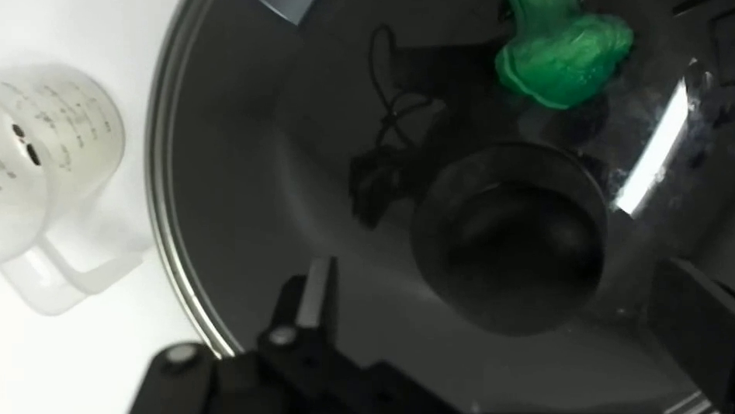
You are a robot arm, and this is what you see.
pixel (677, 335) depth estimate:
144 millimeters
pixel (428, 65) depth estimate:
299 millimeters
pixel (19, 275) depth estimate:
266 millimeters
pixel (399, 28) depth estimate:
294 millimeters
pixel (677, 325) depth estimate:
144 millimeters
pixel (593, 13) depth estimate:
268 millimeters
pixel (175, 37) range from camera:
201 millimeters
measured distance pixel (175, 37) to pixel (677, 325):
181 millimeters
